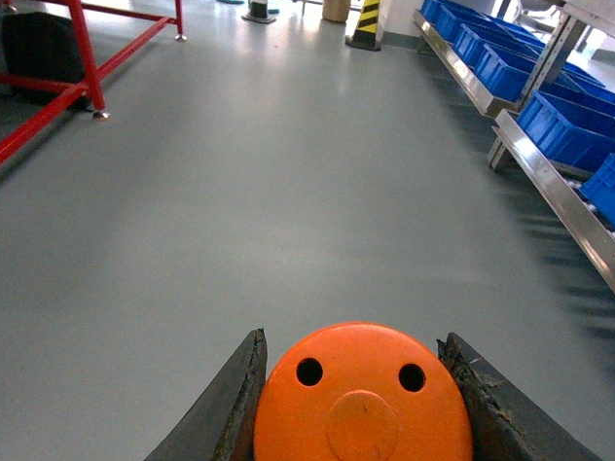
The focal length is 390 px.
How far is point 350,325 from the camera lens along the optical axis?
0.083 meters

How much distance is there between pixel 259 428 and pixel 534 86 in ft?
7.565

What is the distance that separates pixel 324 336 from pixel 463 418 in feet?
0.100

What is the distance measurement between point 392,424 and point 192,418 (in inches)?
1.44

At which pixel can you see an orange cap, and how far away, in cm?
(364, 399), 7.4 cm

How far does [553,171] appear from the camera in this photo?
155.1 cm

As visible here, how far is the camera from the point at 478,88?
2.221 metres

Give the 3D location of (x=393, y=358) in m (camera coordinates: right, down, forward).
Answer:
(0.018, 0.026, 0.079)

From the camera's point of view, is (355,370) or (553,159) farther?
(553,159)

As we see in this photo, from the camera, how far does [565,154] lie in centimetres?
162.3

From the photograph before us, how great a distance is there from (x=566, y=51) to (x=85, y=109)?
2413mm

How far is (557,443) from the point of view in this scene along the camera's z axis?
0.061 metres

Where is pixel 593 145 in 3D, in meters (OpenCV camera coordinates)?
(1.181, -0.353, 1.593)

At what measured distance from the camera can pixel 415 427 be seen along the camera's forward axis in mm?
72

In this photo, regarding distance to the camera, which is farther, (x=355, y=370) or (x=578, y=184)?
(x=578, y=184)

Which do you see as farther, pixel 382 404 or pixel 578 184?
pixel 578 184

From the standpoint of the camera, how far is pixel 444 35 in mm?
2901

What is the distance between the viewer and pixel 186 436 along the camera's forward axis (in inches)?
2.55
